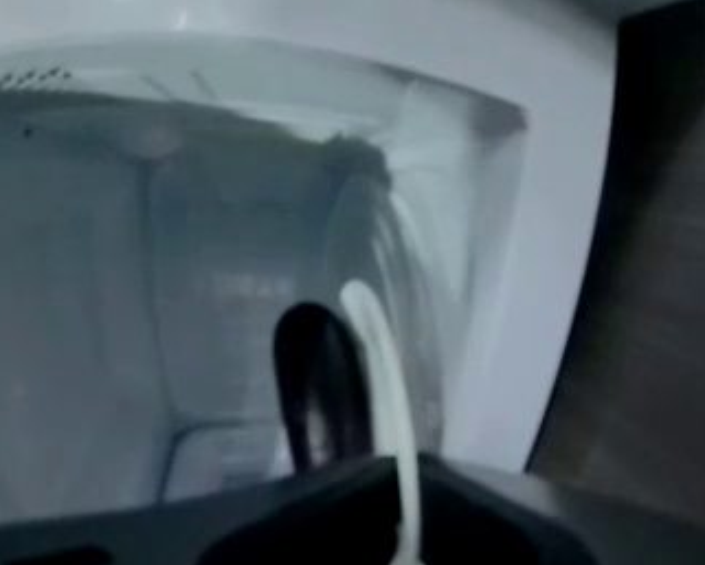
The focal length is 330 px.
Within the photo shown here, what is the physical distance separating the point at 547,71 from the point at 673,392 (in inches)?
3.63

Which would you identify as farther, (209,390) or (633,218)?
(209,390)

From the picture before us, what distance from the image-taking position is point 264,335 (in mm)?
328

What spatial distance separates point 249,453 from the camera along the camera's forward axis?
1.048 feet

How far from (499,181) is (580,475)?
10.7 centimetres

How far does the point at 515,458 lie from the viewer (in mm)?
99

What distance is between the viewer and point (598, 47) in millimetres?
63

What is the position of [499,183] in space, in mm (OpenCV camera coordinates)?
(38, -26, 78)

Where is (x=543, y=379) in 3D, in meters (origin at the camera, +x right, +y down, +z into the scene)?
(0.059, 0.030, 0.090)

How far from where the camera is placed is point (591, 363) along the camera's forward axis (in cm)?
9.3

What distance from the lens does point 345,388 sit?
147 mm

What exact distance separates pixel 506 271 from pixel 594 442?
0.073 meters

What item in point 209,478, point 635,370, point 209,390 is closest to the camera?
point 635,370

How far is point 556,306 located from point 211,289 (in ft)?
0.943

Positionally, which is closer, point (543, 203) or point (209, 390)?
point (543, 203)

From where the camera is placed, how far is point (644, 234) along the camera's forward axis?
0.075 meters

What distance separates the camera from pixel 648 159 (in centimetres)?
7.2

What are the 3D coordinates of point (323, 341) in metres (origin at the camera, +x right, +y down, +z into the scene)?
(-0.014, 0.028, 0.157)

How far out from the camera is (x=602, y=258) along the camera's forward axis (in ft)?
0.296

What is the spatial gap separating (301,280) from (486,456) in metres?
0.245

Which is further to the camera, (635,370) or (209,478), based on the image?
(209,478)

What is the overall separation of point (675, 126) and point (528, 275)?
64mm

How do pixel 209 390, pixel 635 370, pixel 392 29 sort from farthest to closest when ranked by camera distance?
1. pixel 209 390
2. pixel 635 370
3. pixel 392 29
